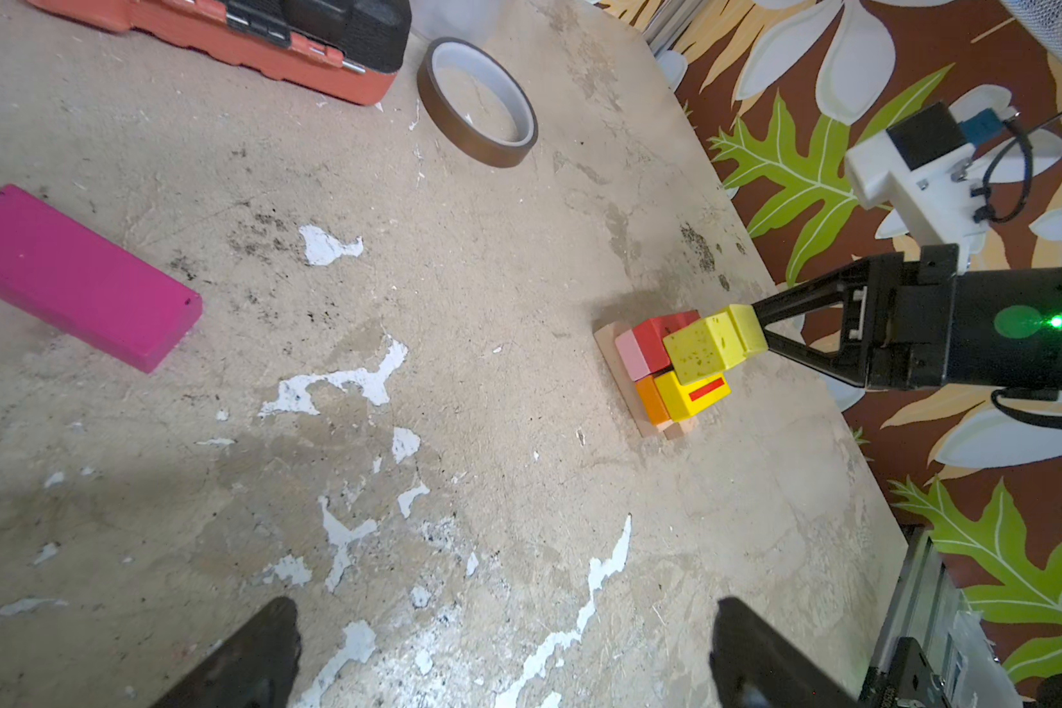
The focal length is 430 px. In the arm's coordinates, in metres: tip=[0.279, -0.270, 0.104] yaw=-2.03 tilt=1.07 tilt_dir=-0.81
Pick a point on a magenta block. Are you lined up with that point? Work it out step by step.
Magenta block: at (10, 244)
Spot straight below the gripper: (368, 634)
Gap right in the image ≈ -0.132 m
Gap up in the image ≈ 0.098 m
Image right, in the arm's axes = (cos(yaw), sin(yaw)) = (cos(-2.03), sin(-2.03)) = (-0.443, -0.896)
Image up, in the arm's axes = (-sin(yaw), cos(yaw)) = (0.896, -0.443)
Move = gap right × image right + gap up × image up = -0.132 × (-0.443, -0.896) + 0.098 × (0.896, -0.443) = (0.146, 0.075) m
Target = tip + move = (0.279, -0.270) + (0.146, 0.075) = (0.425, -0.195) m
Distance to move = √(0.146² + 0.075²) = 0.164 m
Lined up (within 0.02 m)? 0.164 ≥ 0.02, so no
